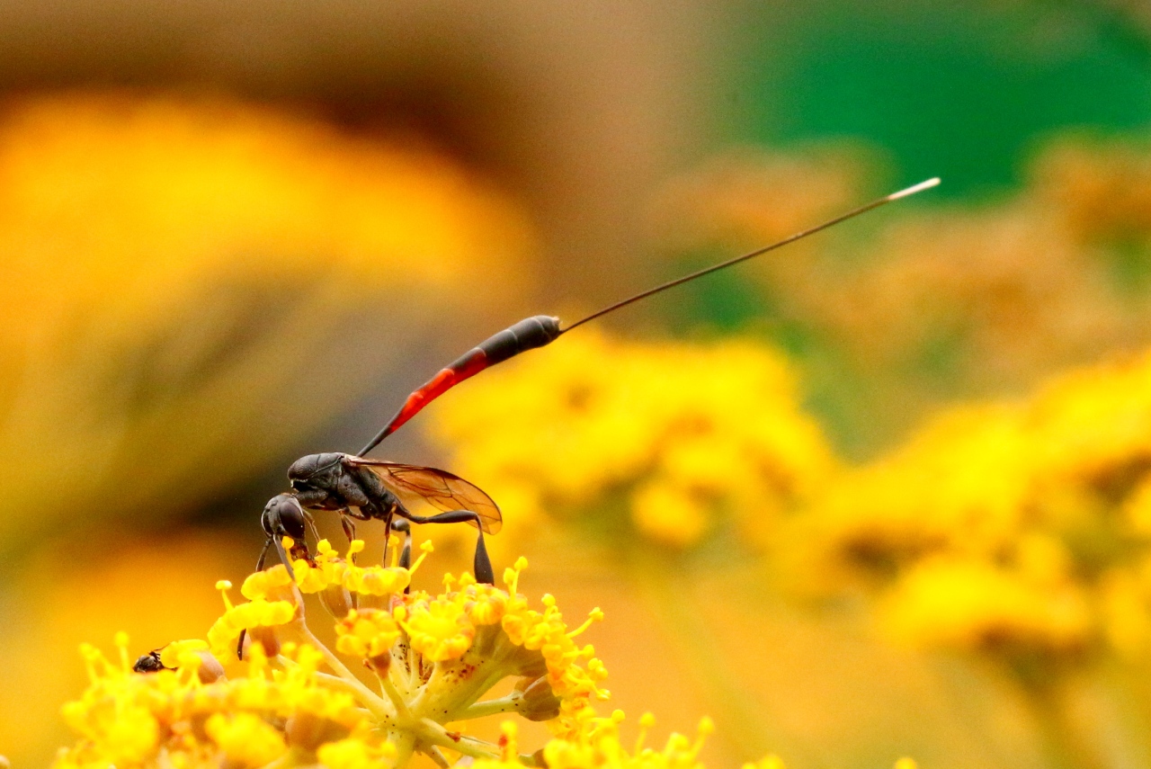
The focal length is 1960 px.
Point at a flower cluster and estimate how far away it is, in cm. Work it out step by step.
Position in the image: (641, 436)
Edge pixels: (434, 426), (827, 447)
Span in pixels = √((827 - 434)² + (447 - 426)²) = 394 px
Actual span ≈ 2.3 cm
Depth = focal length · actual span / span in pixels = 1960 · 2.3 / 394 = 11.4 cm
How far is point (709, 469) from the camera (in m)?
0.109
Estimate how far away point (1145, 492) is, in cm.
9.5
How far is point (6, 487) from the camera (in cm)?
13.0
